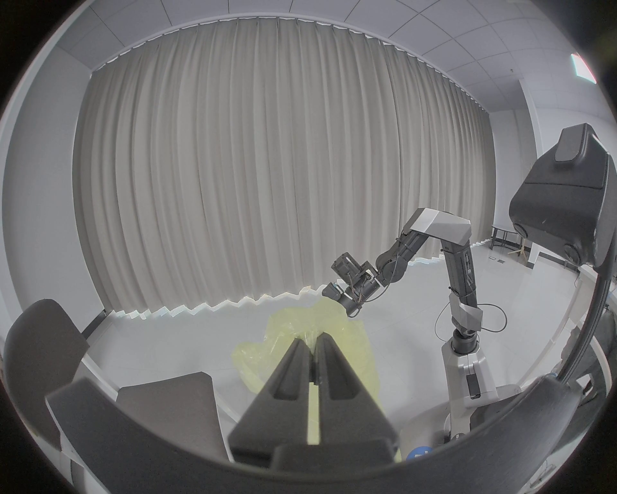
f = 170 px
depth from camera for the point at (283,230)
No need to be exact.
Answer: 1.4 m.
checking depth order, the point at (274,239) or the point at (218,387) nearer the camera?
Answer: The point at (218,387).
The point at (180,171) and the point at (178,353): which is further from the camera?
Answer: The point at (180,171).
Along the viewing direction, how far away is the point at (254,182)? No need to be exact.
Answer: 1.2 m.
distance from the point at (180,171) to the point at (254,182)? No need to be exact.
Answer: 0.6 m.
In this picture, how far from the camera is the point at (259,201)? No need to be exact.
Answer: 1.3 m.
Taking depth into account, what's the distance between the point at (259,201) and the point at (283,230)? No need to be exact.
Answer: 0.3 m.
